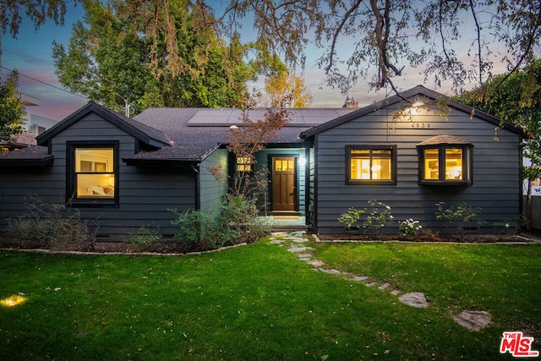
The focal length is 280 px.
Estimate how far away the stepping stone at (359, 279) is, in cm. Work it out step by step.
Endpoints: (351, 277), (369, 281)
True span ≈ 29.5 cm
Apparent span = √((369 − 351)² + (281 − 277)²) = 18 px
Depth = focal length × true span ÷ apparent span = 280 × 29.5 ÷ 18 = 458.9 cm
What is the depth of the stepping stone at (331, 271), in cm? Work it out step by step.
Endpoints: (319, 270), (340, 272)
True span ≈ 37.1 cm
Apparent span = √((340 − 319)² + (272 − 270)²) = 21 px
Depth = focal length × true span ÷ apparent span = 280 × 37.1 ÷ 21 = 494.7 cm
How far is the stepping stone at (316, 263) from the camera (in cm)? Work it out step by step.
Endpoints: (307, 262), (323, 263)
True span ≈ 31.8 cm
Apparent span = √((323 − 307)² + (263 − 262)²) = 16 px
Depth = focal length × true span ÷ apparent span = 280 × 31.8 ÷ 16 = 556.5 cm
